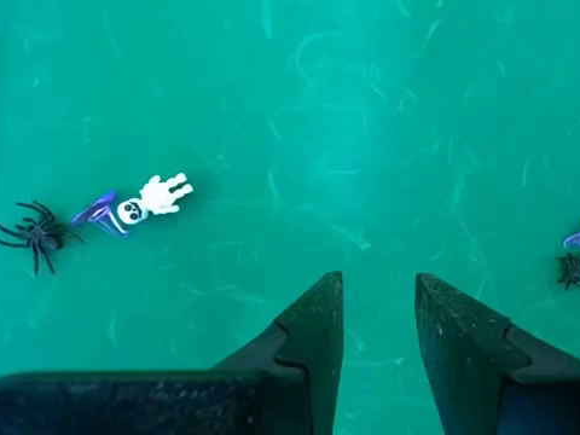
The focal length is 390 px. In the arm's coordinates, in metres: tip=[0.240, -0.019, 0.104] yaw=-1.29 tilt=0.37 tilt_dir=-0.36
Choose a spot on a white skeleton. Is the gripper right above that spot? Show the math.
White skeleton: at (158, 197)
Where the gripper would land: (319, 246)
Offset right in the image ≈ -0.080 m
Offset up in the image ≈ 0.027 m
Image right, in the arm's axes = (cos(yaw), sin(yaw)) = (cos(-1.29), sin(-1.29)) = (0.277, -0.961)
Image up, in the arm's axes = (-sin(yaw), cos(yaw)) = (0.961, 0.277)
Move = offset right · image right + offset up · image up = -0.080 · (0.277, -0.961) + 0.027 · (0.961, 0.277) = (0.004, 0.084) m
Target = tip + move = (0.240, -0.019) + (0.004, 0.084) = (0.244, 0.065) m
Distance to move = √(0.004² + 0.084²) = 0.084 m
Lined up (within 0.02 m)? 0.084 ≥ 0.02, so no
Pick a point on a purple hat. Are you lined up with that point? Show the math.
Purple hat: at (99, 212)
Where the gripper would land: (319, 246)
Offset right in the image ≈ -0.108 m
Offset up in the image ≈ 0.021 m
Image right, in the arm's axes = (cos(yaw), sin(yaw)) = (cos(-1.29), sin(-1.29)) = (0.277, -0.961)
Image up, in the arm's axes = (-sin(yaw), cos(yaw)) = (0.961, 0.277)
Move = offset right · image right + offset up · image up = -0.108 · (0.277, -0.961) + 0.021 · (0.961, 0.277) = (-0.010, 0.110) m
Target = tip + move = (0.240, -0.019) + (-0.010, 0.110) = (0.230, 0.091) m
Distance to move = √((-0.010)² + 0.110²) = 0.110 m
Lined up (within 0.02 m)? 0.110 ≥ 0.02, so no
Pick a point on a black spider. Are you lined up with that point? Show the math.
Black spider: at (34, 232)
Where the gripper would land: (319, 246)
Offset right in the image ≈ -0.136 m
Offset up in the image ≈ 0.011 m
Image right, in the arm's axes = (cos(yaw), sin(yaw)) = (cos(-1.29), sin(-1.29)) = (0.277, -0.961)
Image up, in the arm's axes = (-sin(yaw), cos(yaw)) = (0.961, 0.277)
Move = offset right · image right + offset up · image up = -0.136 · (0.277, -0.961) + 0.011 · (0.961, 0.277) = (-0.027, 0.134) m
Target = tip + move = (0.240, -0.019) + (-0.027, 0.134) = (0.213, 0.115) m
Distance to move = √((-0.027)² + 0.134²) = 0.137 m
Lined up (within 0.02 m)? 0.137 ≥ 0.02, so no
